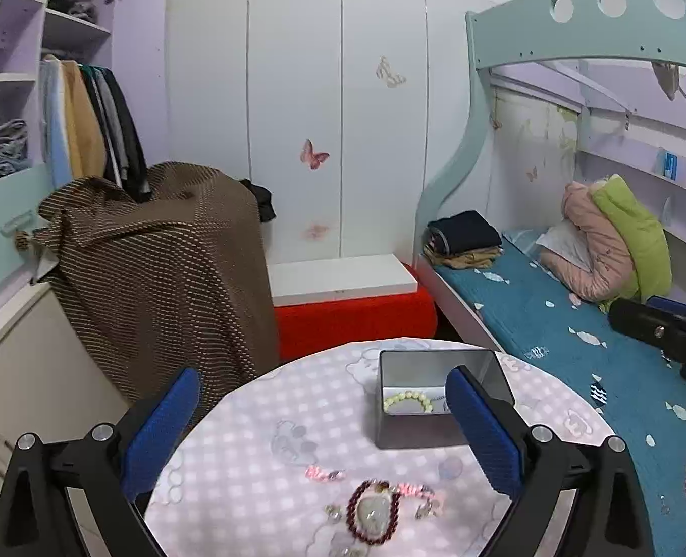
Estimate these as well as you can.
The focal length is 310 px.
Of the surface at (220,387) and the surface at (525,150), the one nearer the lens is the surface at (220,387).
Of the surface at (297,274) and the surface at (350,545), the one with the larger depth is the surface at (297,274).
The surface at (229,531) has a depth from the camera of 20.5 centimeters.
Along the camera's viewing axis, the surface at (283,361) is 126.7 centimeters out.
